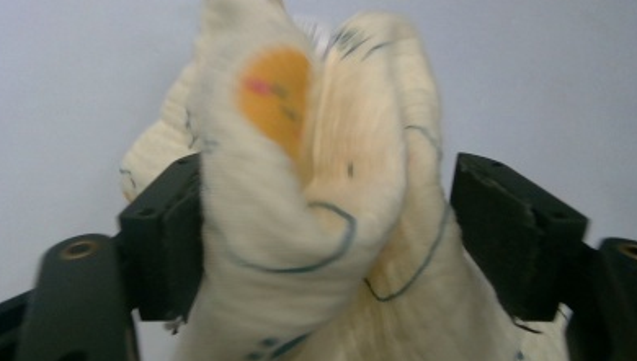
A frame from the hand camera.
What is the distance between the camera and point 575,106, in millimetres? 206 millimetres
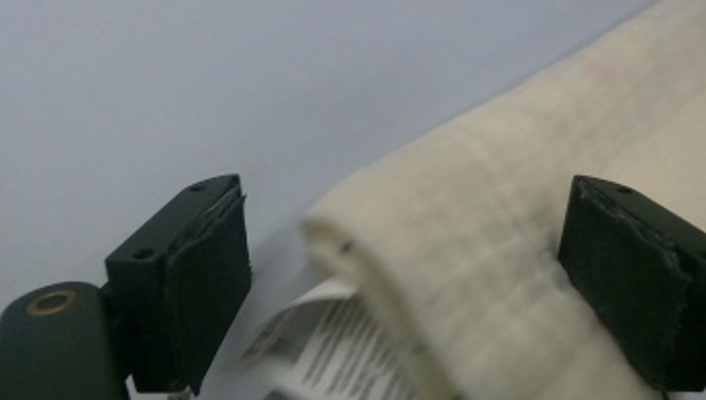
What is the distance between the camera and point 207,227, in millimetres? 85 millimetres
